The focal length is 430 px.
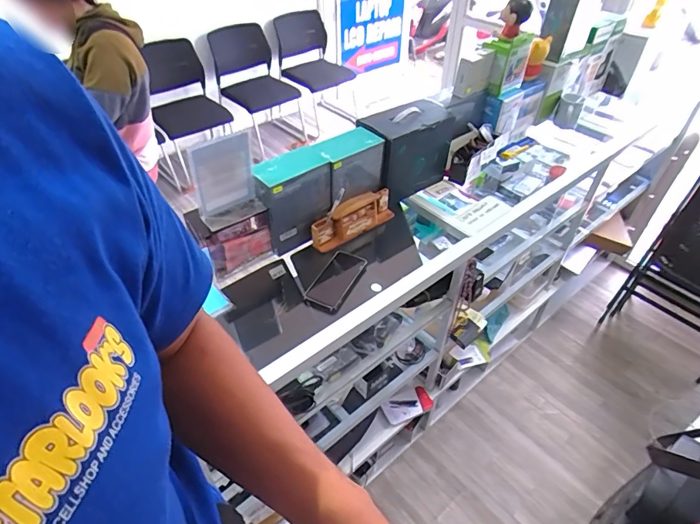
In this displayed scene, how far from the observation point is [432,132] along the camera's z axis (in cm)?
110.3

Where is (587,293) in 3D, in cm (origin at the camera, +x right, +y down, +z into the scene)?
(124.4, 16.4, 228.2)

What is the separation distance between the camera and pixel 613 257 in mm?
2333

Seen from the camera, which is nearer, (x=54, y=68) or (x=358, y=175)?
(x=54, y=68)

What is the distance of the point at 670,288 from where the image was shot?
1.96 metres

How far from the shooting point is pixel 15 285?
0.15m

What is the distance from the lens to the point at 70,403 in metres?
0.15

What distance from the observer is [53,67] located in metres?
0.19

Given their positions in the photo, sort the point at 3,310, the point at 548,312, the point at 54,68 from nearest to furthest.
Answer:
1. the point at 3,310
2. the point at 54,68
3. the point at 548,312

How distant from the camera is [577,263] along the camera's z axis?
79.75 inches

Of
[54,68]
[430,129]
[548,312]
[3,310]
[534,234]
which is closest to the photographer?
[3,310]

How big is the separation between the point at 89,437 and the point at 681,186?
2.82 metres

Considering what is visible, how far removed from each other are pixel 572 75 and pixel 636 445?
4.863 ft

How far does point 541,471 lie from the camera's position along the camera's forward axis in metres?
1.75

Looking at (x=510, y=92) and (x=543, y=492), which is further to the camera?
(x=543, y=492)

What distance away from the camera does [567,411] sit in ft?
6.29

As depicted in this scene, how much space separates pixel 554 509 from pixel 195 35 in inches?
115.58

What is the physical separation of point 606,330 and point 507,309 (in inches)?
20.62

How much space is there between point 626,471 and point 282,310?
59.46 inches

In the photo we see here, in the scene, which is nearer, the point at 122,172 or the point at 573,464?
the point at 122,172

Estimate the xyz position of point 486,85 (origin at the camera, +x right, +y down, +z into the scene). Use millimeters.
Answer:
(386, -501, 1233)

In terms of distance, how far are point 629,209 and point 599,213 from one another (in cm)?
25.2

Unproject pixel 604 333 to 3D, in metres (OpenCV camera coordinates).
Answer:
(1.147, 0.321, 1.958)
